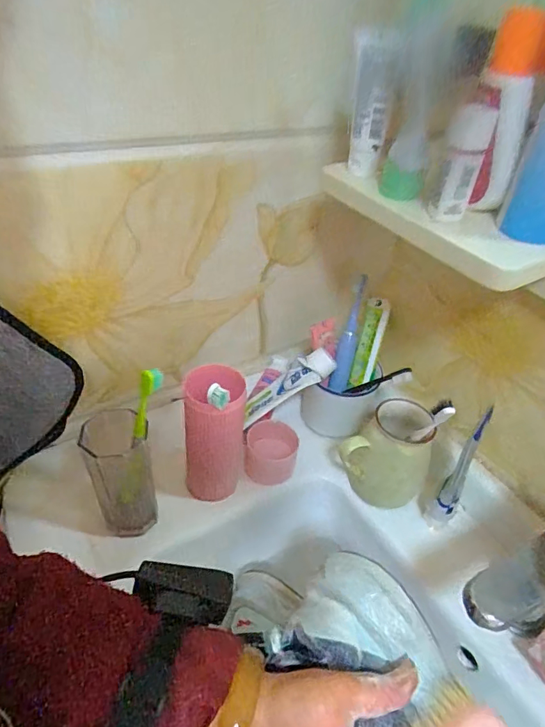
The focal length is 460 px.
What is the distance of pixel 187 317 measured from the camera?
554 millimetres

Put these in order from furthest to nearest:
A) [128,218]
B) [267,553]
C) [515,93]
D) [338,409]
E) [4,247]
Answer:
[338,409] → [267,553] → [128,218] → [4,247] → [515,93]

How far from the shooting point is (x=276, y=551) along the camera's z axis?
557 mm

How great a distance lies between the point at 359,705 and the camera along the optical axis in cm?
26.7

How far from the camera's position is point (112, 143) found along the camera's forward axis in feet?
1.273

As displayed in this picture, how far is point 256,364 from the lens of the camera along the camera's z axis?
2.216 ft

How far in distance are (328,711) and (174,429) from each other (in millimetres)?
386

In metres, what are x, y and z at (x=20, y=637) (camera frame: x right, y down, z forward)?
(-0.140, 0.151, 0.254)

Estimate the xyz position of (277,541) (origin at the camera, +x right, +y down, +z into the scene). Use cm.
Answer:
(0.6, 21.6, 55.9)

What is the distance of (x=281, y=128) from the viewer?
469mm

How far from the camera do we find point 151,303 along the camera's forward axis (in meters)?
0.513

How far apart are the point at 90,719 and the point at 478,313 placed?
0.463m

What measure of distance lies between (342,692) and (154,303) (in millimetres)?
398

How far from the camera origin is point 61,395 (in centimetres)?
45.3

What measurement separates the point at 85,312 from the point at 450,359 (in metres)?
0.411

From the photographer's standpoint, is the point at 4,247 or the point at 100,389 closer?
the point at 4,247

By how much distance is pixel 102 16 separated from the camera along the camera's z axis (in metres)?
0.308

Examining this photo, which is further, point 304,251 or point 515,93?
point 304,251

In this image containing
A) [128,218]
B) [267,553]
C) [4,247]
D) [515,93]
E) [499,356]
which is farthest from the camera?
[267,553]

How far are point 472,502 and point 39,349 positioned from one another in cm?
48.9

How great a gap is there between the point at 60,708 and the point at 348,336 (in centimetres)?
47.0

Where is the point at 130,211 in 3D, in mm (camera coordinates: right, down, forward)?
(-133, -143, 432)

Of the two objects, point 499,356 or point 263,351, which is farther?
point 263,351
